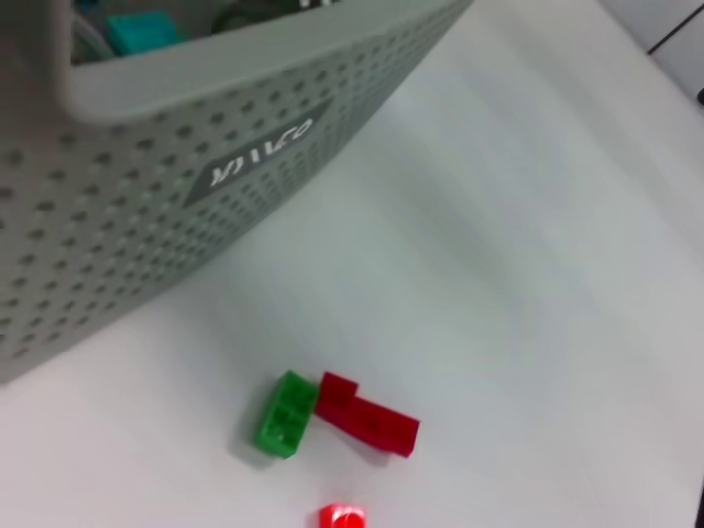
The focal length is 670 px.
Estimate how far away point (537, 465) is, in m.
0.338
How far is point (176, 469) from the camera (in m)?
0.242
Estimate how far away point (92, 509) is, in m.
0.221
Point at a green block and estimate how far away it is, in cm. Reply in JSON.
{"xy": [284, 413], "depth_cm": 26.4}
